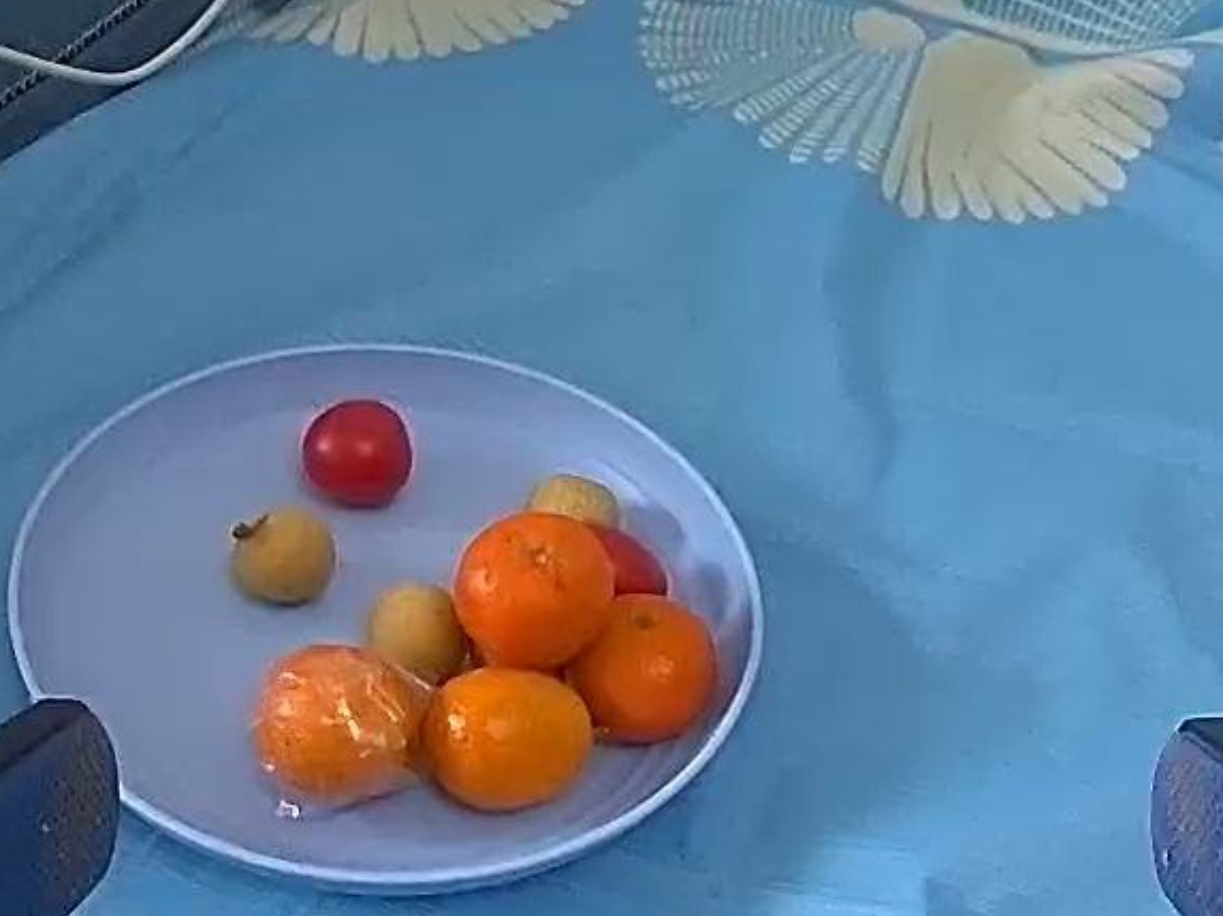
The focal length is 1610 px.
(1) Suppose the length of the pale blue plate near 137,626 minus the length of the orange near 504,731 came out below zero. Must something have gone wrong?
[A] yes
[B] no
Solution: [A]
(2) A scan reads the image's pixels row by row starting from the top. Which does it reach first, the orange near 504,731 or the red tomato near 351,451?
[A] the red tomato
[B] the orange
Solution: [A]
